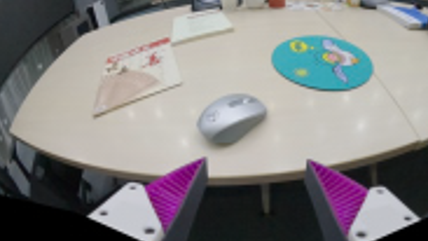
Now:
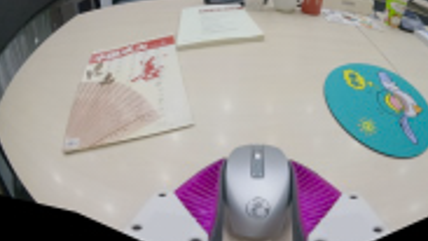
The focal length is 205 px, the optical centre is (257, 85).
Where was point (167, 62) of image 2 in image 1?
[165, 53]
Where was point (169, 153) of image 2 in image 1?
[167, 99]
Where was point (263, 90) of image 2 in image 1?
[228, 60]
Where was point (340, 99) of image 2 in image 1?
[282, 59]
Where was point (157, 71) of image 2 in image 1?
[159, 59]
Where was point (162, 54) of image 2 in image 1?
[161, 50]
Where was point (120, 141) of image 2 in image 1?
[136, 99]
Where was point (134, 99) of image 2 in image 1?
[144, 76]
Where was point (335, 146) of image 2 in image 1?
[273, 84]
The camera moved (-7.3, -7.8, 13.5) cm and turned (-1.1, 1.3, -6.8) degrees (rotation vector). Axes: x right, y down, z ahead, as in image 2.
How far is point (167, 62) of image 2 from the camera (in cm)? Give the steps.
Same point in image 1: (165, 53)
Lens distortion: too large to triangulate
Estimated depth: about 34.4 cm
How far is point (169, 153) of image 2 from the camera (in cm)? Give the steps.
Same point in image 1: (167, 99)
Lens distortion: too large to triangulate
Estimated depth: about 20.6 cm
